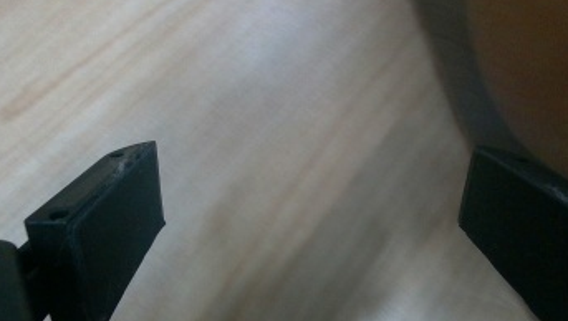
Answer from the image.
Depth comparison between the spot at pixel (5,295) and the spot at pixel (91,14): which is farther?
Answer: the spot at pixel (91,14)
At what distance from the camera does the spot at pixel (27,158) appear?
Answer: 129 mm
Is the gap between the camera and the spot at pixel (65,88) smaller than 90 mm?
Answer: nope
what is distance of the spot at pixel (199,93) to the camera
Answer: 138 mm
